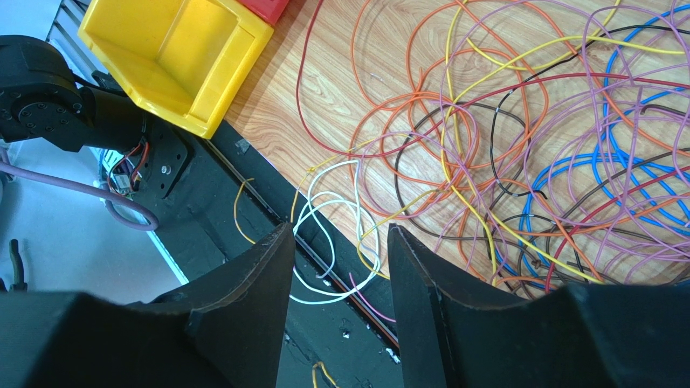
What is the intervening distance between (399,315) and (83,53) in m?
0.604

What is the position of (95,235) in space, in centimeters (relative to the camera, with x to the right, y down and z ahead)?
(-32.6, 5.7, 45.7)

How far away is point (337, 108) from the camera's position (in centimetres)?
29.7

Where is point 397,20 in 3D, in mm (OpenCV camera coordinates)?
(45, -137, 275)

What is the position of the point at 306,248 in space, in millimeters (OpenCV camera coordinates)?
(-30, 49, 308)

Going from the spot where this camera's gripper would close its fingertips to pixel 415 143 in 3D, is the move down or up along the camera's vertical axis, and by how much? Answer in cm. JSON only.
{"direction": "up", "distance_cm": 5.5}

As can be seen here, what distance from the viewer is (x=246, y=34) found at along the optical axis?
299 mm

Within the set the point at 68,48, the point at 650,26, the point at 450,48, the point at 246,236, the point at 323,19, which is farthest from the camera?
the point at 68,48

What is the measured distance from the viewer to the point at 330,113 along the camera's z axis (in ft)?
0.985

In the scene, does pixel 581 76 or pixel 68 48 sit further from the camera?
pixel 68 48

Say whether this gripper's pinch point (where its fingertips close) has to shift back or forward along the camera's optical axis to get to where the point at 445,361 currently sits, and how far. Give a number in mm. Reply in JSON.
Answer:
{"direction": "back", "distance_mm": 84}

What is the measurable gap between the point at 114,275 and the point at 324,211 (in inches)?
12.24

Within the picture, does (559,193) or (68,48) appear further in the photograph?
(68,48)

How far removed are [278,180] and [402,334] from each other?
24.1 centimetres

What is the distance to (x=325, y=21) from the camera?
307 mm

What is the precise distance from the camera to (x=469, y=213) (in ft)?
0.792

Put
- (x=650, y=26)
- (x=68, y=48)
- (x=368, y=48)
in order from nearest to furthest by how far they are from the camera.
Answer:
(x=650, y=26) < (x=368, y=48) < (x=68, y=48)

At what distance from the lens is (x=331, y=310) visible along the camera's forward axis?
28.7 cm

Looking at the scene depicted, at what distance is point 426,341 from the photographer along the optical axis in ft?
0.261

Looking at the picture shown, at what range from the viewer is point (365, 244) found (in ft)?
0.910

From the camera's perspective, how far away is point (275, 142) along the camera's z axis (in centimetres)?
32.6

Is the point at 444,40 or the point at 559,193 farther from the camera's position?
the point at 444,40

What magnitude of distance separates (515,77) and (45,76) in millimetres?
376

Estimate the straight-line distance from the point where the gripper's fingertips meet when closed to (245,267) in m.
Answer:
0.060

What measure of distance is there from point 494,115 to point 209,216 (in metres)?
0.280

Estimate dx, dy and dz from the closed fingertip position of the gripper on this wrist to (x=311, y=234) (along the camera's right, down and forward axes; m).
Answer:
(-0.025, 0.019, 0.156)

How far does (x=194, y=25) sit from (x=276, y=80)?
14.2cm
